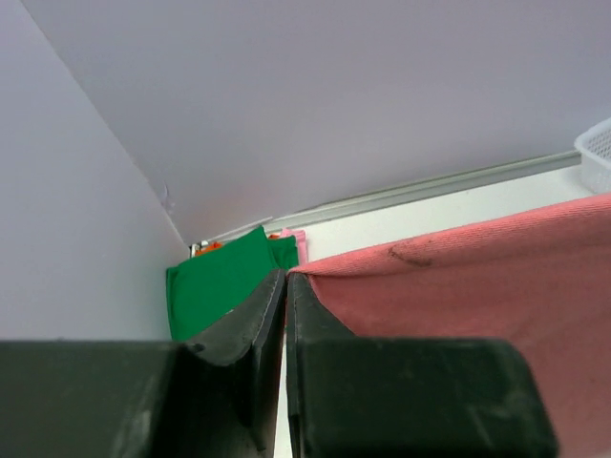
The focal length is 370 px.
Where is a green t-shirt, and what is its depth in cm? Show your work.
Position in the image: (224, 287)
Edge pixels: (167, 310), (291, 236)
Apparent span = √((291 − 167)² + (310 − 236)²) = 144 px
Real span ≈ 28.4 cm
Distance = focal length × real span / apparent span = 370 × 28.4 / 144 = 73.0 cm
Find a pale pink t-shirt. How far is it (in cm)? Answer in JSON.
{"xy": [298, 241], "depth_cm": 78.8}
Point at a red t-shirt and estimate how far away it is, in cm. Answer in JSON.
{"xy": [477, 316], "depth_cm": 16.9}
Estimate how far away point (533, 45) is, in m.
0.65
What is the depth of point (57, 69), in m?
0.55
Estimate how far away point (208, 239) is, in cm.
90.6
